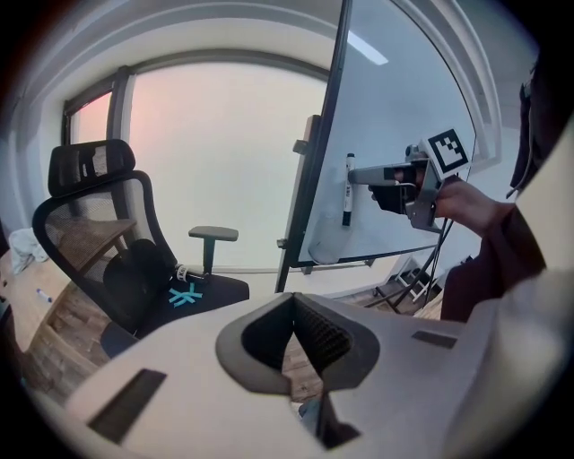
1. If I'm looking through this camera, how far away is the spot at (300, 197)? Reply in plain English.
The depth is 0.250 meters.
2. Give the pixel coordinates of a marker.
(348, 190)
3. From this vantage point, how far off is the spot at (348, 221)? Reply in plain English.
0.246 meters, roughly.
